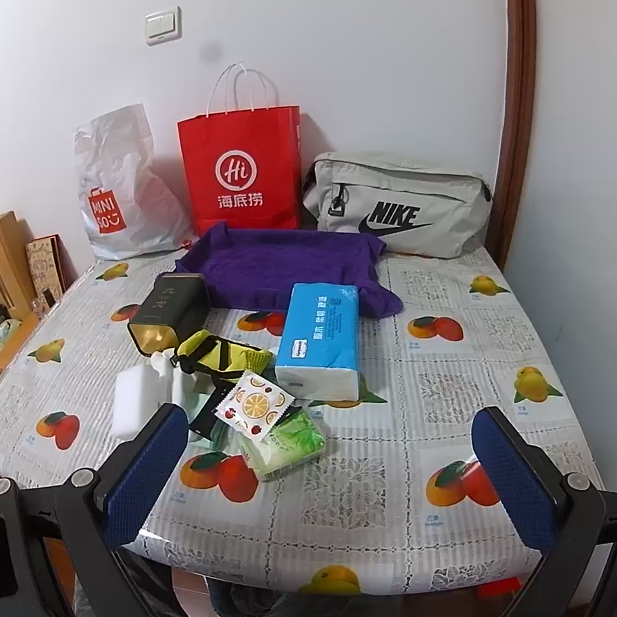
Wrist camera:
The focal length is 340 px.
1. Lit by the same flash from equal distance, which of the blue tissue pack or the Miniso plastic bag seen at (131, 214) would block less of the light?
The blue tissue pack.
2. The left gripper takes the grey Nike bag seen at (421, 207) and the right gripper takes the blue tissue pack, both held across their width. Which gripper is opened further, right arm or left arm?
Left arm.
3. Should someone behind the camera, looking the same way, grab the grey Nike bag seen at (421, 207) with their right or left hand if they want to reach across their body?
Left.
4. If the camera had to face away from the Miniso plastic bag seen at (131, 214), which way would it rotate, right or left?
Right.
